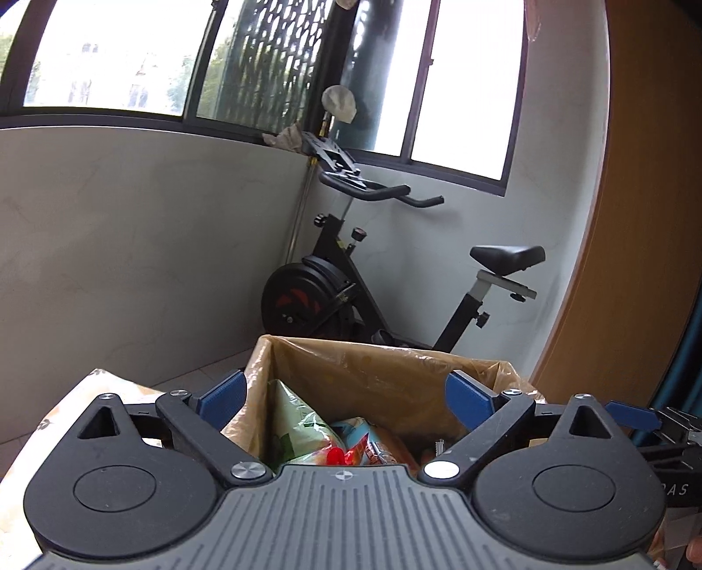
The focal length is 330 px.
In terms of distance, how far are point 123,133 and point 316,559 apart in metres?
1.037

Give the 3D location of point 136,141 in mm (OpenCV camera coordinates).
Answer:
(-647, -440, 713)

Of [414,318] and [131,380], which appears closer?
[131,380]

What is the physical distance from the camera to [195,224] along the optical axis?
1.006 metres

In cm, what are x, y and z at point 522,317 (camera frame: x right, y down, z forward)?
(61.3, 9.6, 108.8)

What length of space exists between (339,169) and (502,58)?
2.952ft

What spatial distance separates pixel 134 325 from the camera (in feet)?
2.953

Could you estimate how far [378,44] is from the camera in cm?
131.5

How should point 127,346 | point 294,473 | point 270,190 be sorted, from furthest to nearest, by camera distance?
point 270,190 > point 127,346 > point 294,473

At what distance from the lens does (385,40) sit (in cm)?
129.0

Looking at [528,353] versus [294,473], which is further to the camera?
[528,353]

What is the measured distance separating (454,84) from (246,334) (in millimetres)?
1461

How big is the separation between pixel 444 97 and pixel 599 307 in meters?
1.148

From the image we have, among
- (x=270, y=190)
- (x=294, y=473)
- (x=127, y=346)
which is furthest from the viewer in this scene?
(x=270, y=190)

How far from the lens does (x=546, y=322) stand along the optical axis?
1017 millimetres

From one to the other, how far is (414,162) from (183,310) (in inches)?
43.73

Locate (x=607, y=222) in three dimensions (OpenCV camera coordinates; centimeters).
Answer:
(48.5, -13.3, 48.1)

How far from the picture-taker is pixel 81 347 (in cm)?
73.5

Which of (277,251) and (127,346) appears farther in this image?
(277,251)

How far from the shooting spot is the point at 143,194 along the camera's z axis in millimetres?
801

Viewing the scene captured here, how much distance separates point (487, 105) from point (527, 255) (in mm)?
756

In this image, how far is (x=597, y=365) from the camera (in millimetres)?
495

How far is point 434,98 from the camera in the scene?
48.81 inches
